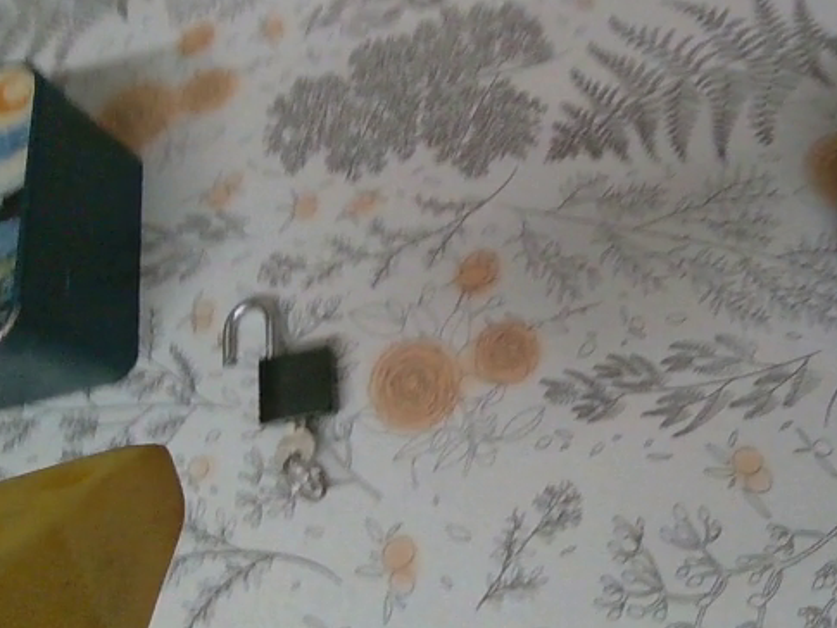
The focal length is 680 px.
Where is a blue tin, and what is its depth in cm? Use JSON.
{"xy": [38, 256], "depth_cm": 25.4}
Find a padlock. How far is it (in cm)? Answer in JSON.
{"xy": [294, 382], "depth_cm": 28.3}
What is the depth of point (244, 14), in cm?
38.5
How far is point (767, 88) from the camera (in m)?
0.326
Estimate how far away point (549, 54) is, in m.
0.349
